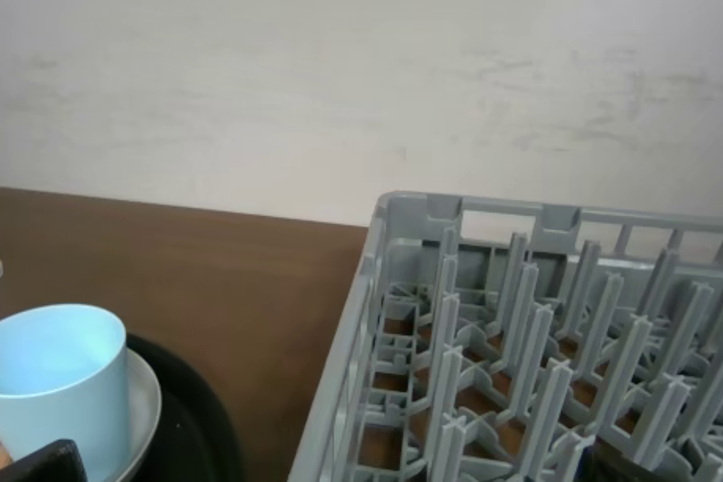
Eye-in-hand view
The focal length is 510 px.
1. To avoid a collision with the plate seen at [144, 385], should the gripper sidestep left or right?
right
2. The gripper should line up with the blue cup; which way should it move sideways?
left
